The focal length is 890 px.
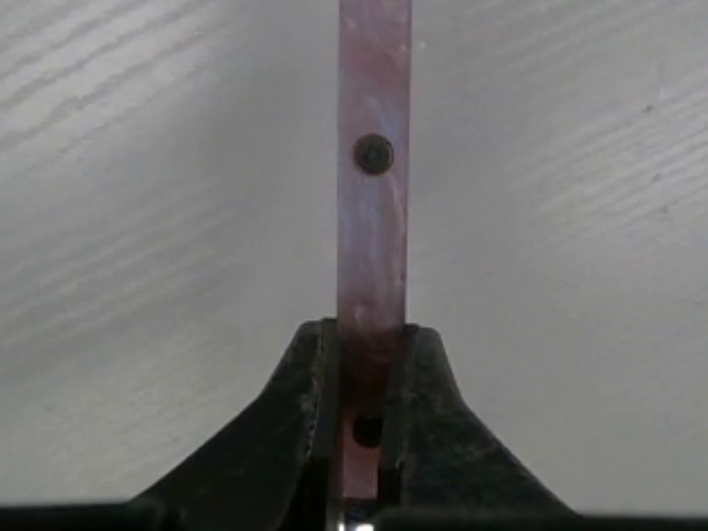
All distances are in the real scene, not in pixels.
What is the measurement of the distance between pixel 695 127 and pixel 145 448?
150 millimetres

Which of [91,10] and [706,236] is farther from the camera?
[706,236]

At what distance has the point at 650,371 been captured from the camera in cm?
22.1

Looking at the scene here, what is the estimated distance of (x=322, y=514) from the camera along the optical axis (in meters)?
0.08

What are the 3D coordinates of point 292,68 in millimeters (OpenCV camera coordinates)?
(-13, -42, 188)

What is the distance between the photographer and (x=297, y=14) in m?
0.18

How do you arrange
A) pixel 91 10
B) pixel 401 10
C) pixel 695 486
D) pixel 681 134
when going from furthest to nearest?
1. pixel 695 486
2. pixel 681 134
3. pixel 91 10
4. pixel 401 10

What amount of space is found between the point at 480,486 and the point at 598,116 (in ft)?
0.45

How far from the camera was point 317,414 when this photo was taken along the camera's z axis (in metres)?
0.10

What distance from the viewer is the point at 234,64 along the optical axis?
0.19 m

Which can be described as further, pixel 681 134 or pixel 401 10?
pixel 681 134

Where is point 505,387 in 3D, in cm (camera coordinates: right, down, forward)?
(3.8, 3.0, 21.8)

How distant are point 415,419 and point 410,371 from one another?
17mm

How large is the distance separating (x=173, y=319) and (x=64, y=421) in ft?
0.12

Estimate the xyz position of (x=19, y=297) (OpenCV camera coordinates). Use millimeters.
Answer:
(-73, 7, 198)

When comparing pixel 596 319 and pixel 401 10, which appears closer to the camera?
pixel 401 10

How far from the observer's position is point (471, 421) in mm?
98

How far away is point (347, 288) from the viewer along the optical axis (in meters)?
0.13

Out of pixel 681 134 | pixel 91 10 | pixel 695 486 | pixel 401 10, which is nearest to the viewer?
pixel 401 10

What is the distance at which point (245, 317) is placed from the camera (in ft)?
0.68

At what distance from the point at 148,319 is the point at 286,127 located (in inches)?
2.12

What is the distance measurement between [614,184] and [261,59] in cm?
8.6

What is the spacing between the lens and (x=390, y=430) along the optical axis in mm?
96
